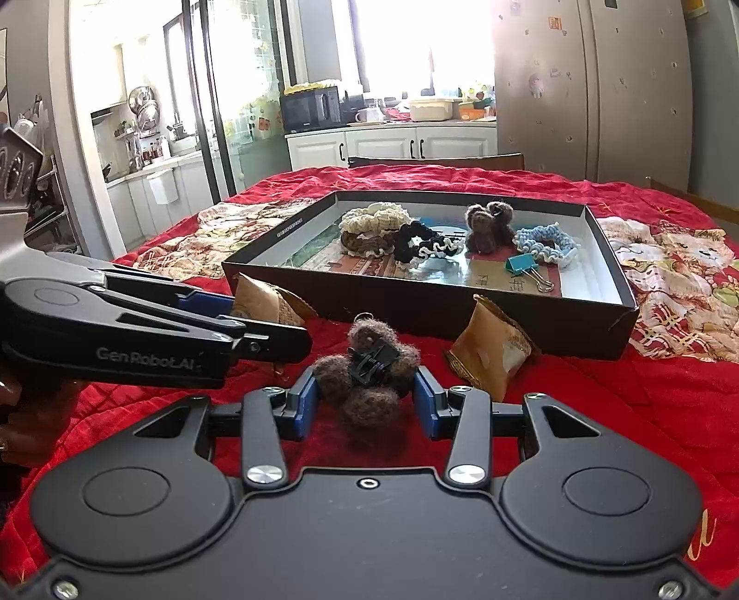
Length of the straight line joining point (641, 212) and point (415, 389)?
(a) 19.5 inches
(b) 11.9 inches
a
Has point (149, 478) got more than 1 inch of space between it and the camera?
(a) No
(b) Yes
b
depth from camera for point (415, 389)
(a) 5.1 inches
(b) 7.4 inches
a
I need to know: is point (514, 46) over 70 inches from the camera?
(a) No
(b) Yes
a
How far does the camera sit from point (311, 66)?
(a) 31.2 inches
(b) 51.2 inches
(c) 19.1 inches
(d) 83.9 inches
d
